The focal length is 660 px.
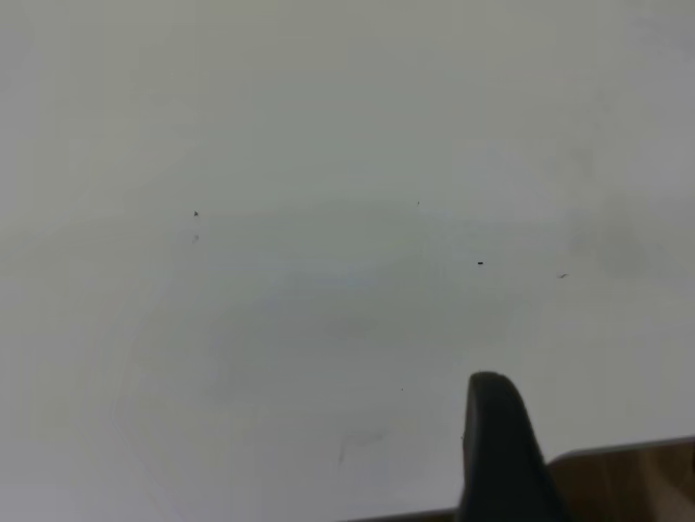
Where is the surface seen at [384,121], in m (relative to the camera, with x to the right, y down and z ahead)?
(0.024, -0.117, 0.529)

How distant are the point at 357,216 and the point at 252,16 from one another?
0.225 meters

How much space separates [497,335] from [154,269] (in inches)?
9.60

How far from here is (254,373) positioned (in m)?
0.438

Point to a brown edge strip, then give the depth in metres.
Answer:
(624, 479), 0.400 metres

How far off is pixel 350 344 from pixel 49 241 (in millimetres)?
234

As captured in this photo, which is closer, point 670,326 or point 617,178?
point 670,326

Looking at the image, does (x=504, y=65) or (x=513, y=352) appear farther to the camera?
(x=504, y=65)

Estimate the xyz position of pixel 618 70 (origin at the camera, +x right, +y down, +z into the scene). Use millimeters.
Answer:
(213, -161, 544)

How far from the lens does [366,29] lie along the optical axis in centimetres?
57.4

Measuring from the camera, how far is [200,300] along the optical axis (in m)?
0.463

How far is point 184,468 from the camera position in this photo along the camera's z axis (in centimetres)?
41.2

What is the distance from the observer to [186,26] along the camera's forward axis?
22.95 inches

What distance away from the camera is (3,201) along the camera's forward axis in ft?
1.661

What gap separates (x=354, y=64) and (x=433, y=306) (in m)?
0.227

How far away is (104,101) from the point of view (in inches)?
21.55

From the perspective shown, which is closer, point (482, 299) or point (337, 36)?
point (482, 299)

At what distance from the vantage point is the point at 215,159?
20.38 inches
